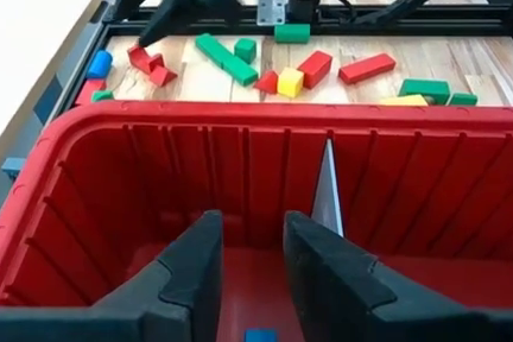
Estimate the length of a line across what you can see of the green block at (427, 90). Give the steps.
Real size ≈ 6.5 cm
Opposite edges: (401, 88), (449, 93)
Apparent size = √((449 − 401)² + (93 − 88)²) = 48 px
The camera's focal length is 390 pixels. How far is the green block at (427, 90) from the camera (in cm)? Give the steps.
Depth = focal length × real size ÷ apparent size = 390 × 6.5 ÷ 48 = 52.8 cm
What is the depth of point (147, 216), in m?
0.39
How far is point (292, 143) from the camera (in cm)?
29.9
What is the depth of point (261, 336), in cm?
34.3
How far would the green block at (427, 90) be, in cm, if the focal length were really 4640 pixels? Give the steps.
Depth = focal length × real size ÷ apparent size = 4640 × 6.5 ÷ 48 = 628.3 cm
